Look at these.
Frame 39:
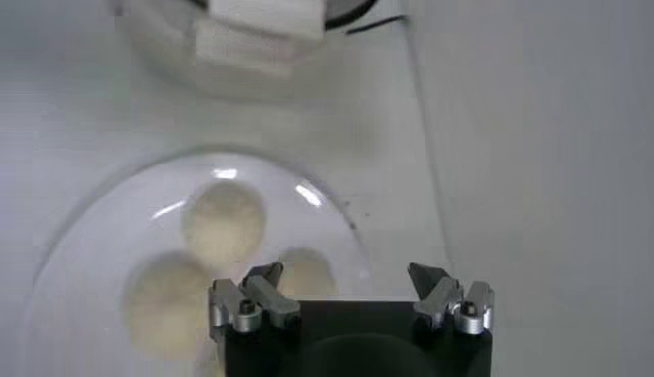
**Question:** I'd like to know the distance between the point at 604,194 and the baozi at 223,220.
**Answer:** approx. 0.374m

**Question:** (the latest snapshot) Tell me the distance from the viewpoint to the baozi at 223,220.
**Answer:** approx. 0.353m

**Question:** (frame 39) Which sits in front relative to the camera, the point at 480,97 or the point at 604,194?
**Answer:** the point at 604,194

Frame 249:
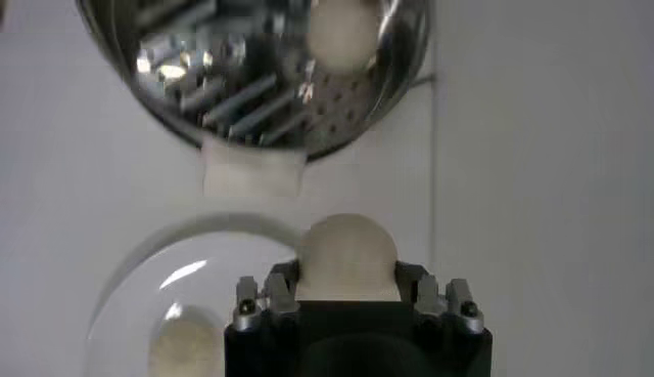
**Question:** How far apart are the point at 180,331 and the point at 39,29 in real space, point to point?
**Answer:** approx. 0.439m

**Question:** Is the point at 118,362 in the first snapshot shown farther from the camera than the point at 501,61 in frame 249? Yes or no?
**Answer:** no

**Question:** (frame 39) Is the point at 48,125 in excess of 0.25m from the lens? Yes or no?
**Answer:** yes

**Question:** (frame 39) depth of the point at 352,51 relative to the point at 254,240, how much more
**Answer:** approx. 0.092m

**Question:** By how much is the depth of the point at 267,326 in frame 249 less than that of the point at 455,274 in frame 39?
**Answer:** 0.298m

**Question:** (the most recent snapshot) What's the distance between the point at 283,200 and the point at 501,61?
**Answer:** approx. 0.350m

